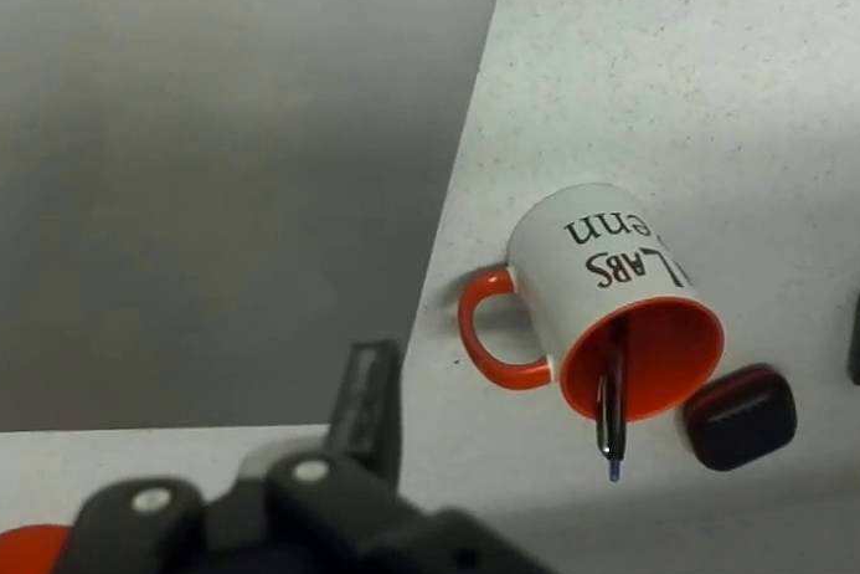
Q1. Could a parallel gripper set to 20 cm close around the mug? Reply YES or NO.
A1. YES

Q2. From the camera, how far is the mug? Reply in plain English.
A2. Maybe 44.5 cm.

